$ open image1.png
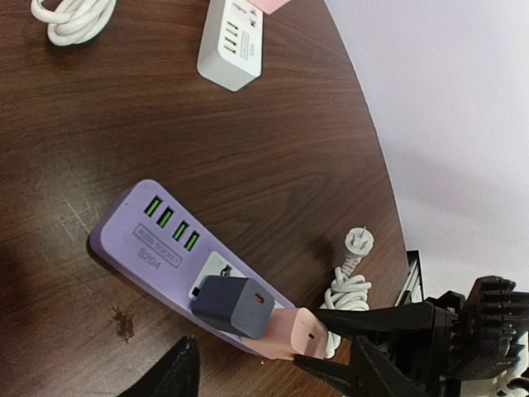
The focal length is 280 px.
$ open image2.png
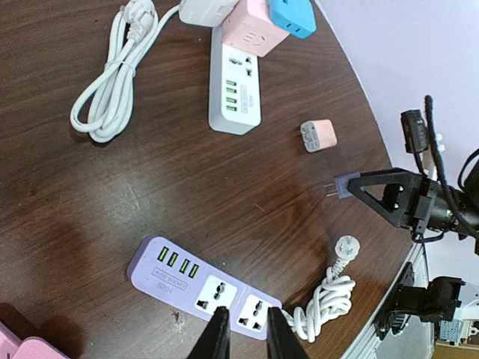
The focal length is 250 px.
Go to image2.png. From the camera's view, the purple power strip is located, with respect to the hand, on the left.
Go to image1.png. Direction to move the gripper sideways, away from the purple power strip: right.
